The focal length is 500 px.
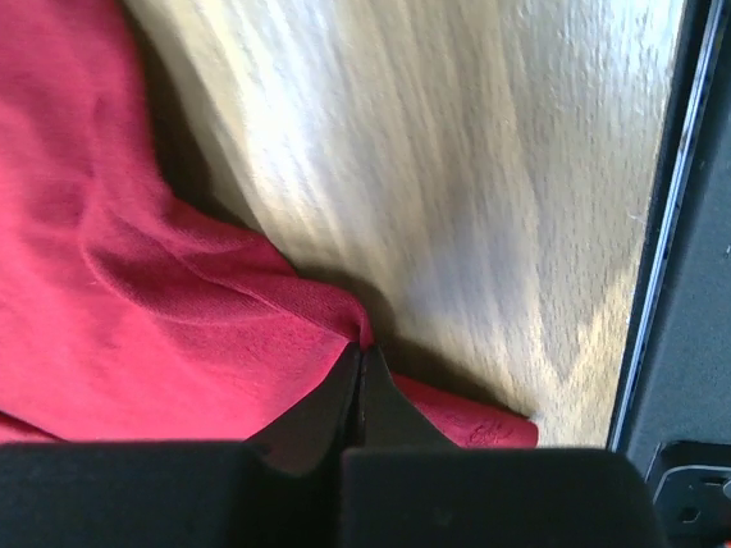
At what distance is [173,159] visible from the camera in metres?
0.13

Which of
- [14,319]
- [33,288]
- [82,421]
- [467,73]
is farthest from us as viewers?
[82,421]

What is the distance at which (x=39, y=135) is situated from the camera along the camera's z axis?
0.416 feet

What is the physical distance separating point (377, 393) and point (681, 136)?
8.1 centimetres

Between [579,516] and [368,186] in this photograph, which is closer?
[579,516]

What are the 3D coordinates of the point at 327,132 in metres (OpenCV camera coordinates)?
(-0.008, -0.031, 0.113)

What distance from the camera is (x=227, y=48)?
103mm

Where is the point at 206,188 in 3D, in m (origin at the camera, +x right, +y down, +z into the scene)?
(-0.041, -0.022, 0.132)

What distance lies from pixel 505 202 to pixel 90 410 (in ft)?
0.75

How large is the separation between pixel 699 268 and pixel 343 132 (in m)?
0.09

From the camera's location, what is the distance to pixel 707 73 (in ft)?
0.29

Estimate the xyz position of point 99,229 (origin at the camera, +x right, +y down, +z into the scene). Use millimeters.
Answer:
(-75, -12, 144)

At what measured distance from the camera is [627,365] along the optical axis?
15.1 centimetres

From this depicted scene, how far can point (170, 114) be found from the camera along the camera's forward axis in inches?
4.63

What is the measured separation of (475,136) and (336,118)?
0.099ft

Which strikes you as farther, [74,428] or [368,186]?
[74,428]

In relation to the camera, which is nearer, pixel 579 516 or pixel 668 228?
pixel 579 516

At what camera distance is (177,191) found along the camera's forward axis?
0.14m

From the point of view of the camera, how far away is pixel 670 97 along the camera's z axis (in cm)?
9.3

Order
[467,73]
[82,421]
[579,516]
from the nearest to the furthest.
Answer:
[579,516] → [467,73] → [82,421]

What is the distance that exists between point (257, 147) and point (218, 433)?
0.17 m

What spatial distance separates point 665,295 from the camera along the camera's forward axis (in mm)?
129

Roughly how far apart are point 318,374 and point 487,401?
0.203 feet
